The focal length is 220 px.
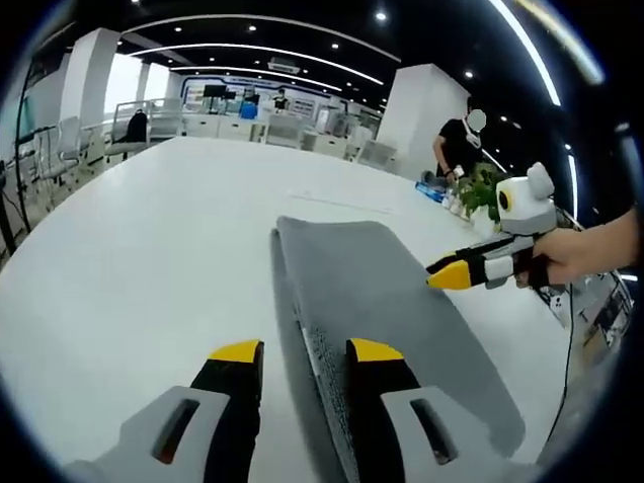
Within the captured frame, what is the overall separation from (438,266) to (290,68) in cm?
656.0

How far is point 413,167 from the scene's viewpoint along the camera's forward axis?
2.75 m

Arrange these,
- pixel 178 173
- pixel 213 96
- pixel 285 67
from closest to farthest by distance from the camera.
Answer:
pixel 178 173 → pixel 213 96 → pixel 285 67

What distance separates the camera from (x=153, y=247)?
177 mm

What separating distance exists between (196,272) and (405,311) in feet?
0.64

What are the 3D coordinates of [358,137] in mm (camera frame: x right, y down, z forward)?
(559, -1552, 2909)

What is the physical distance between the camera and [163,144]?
55.6 cm

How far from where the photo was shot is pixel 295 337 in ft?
0.50

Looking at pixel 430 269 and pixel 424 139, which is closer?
pixel 430 269

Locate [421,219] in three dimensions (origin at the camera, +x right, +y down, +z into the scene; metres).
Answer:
(0.268, -0.060, 0.533)

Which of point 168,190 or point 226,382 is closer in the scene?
point 226,382

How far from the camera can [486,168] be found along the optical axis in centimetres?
65.5

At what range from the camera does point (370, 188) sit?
628 millimetres

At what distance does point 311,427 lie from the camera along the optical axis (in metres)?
0.09

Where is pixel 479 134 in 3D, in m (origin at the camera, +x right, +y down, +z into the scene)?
(1.283, -0.868, 1.223)

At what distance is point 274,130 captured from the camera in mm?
2313

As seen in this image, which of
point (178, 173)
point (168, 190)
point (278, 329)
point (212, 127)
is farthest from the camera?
point (212, 127)

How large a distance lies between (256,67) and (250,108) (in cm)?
356.3

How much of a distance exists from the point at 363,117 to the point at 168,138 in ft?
16.89

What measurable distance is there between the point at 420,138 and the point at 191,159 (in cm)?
306.7

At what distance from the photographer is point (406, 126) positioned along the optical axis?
9.096 ft

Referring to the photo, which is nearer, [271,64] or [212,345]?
[212,345]

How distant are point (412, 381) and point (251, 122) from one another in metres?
2.83
